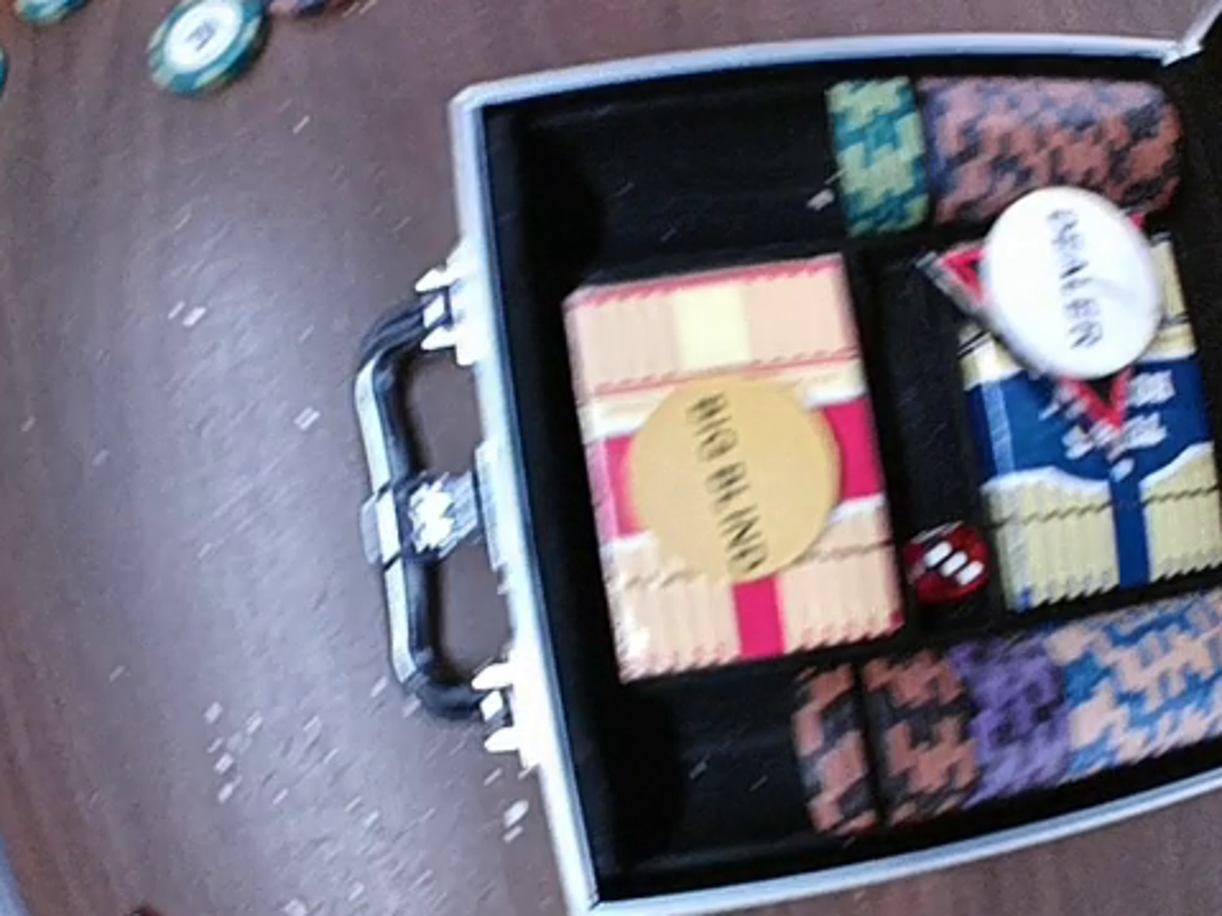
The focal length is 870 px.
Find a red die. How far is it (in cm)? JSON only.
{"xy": [945, 560], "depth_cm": 20.1}
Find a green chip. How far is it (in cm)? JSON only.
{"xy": [207, 39], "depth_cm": 22.4}
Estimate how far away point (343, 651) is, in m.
0.223
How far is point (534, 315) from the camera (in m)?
0.193
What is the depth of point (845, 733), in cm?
17.8
